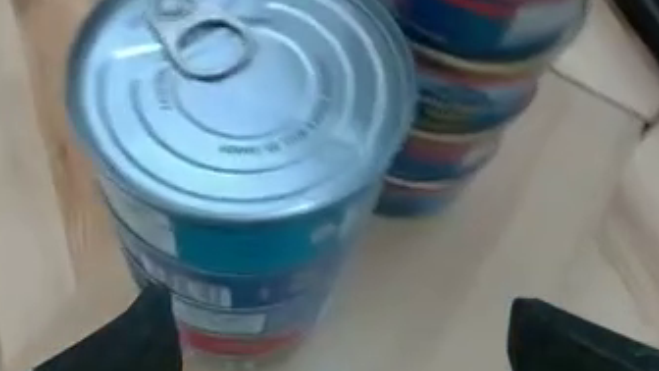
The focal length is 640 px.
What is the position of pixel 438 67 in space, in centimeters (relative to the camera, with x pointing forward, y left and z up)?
(21.9, -3.6, 3.9)

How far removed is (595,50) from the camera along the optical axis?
45.8cm

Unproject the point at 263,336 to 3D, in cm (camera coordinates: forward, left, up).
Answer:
(22.6, 2.4, -5.4)

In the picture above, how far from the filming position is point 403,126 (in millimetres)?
164

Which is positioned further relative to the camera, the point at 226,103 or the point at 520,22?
the point at 520,22

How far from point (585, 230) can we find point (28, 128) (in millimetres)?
321

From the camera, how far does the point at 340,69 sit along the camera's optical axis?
167 mm

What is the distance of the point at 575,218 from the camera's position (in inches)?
13.45

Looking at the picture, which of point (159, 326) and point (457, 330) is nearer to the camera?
point (159, 326)

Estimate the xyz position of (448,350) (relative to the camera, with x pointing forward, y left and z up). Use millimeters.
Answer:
(297, -55, -77)

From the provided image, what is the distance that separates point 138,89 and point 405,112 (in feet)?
0.221

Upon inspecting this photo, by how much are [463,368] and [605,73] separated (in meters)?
0.256

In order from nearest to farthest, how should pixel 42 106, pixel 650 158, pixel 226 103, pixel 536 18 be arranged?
pixel 226 103 < pixel 536 18 < pixel 42 106 < pixel 650 158

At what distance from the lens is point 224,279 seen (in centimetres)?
17.4

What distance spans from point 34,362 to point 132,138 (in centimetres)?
21.5

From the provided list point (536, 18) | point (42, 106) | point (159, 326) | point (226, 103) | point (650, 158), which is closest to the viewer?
point (159, 326)

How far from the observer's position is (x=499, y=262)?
0.323 metres

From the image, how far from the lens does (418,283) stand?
1.018ft

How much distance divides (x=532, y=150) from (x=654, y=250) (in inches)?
4.08

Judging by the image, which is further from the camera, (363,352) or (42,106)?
(42,106)

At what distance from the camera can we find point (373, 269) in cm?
31.0

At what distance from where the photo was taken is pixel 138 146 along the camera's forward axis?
0.150 m
